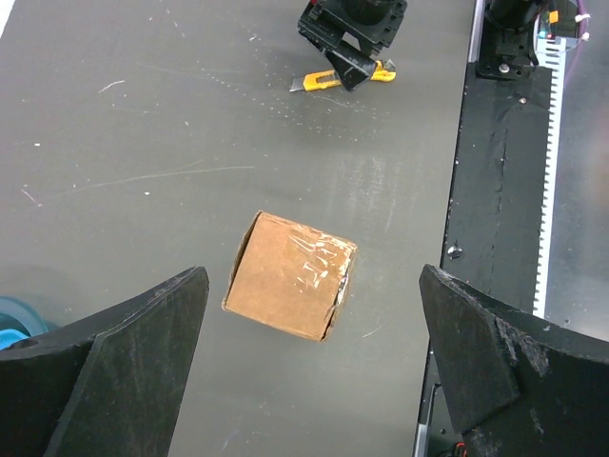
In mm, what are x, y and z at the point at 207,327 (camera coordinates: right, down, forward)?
(-129, 125, 473)

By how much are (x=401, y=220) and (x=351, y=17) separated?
245 millimetres

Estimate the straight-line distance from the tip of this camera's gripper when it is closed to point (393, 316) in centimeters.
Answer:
34.2

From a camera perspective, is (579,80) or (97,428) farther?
(579,80)

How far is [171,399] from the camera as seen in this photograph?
11.5 cm

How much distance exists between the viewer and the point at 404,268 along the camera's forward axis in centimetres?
47.3

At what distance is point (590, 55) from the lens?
51.0 centimetres

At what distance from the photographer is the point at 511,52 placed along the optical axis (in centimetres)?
50.9

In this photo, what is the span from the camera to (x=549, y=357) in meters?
0.067

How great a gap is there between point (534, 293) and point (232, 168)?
0.420 meters

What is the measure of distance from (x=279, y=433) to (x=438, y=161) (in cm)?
40.0

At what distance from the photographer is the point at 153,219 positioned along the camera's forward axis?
50.4cm

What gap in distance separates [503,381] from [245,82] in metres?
0.533

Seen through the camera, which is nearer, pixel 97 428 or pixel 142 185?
pixel 97 428

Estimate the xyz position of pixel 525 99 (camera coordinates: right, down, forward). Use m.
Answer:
(0.295, -0.177, 0.502)

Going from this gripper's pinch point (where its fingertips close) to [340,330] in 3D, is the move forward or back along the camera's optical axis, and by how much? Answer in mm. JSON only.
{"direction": "forward", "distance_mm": 314}

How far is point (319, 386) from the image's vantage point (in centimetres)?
45.2

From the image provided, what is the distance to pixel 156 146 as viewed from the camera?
52.5 centimetres

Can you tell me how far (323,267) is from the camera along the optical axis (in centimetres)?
24.6

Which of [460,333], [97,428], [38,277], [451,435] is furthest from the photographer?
[38,277]

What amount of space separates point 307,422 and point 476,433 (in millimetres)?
393

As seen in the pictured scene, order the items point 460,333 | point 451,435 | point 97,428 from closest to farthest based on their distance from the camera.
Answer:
1. point 97,428
2. point 460,333
3. point 451,435

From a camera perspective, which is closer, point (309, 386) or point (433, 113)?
point (309, 386)

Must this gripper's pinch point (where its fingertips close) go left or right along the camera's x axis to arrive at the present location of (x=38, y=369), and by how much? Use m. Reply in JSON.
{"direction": "left", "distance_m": 0.046}

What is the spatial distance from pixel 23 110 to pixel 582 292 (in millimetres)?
809

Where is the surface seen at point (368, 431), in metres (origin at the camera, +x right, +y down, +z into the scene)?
(0.071, 0.241, 0.439)

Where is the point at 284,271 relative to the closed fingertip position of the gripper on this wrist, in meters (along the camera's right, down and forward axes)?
(-0.018, 0.009, 0.097)
